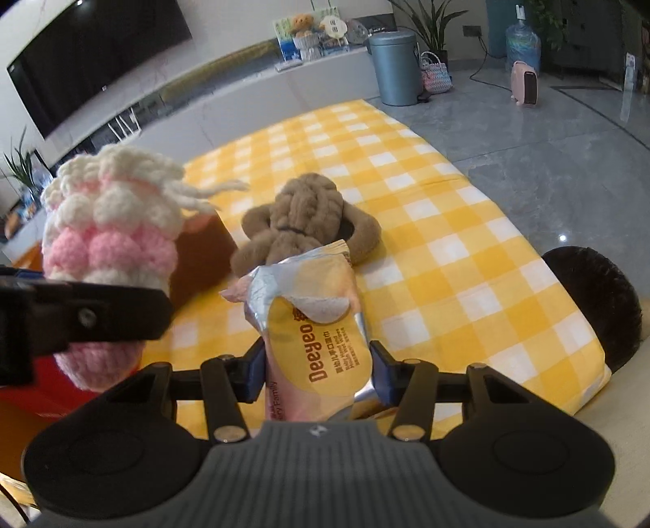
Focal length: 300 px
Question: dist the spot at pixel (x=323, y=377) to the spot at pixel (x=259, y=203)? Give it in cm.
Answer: The Euclidean distance from the spot at pixel (x=323, y=377) to the spot at pixel (x=259, y=203) measures 25.3 centimeters.

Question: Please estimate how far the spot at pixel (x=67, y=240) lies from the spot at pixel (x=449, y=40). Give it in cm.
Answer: The vector from the spot at pixel (x=67, y=240) to the spot at pixel (x=449, y=40) has a length of 216.3 centimeters.

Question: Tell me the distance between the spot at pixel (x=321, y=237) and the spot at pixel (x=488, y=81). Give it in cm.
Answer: The distance separating the spot at pixel (x=321, y=237) and the spot at pixel (x=488, y=81) is roughly 188.1 centimeters.

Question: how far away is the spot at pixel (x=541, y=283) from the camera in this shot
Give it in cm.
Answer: As far as I can tell, the spot at pixel (x=541, y=283) is 17.7 centimeters from the camera.

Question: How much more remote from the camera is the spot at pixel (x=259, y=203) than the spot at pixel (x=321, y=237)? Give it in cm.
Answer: The depth of the spot at pixel (x=259, y=203) minus the depth of the spot at pixel (x=321, y=237) comes out to 10.4 centimeters.

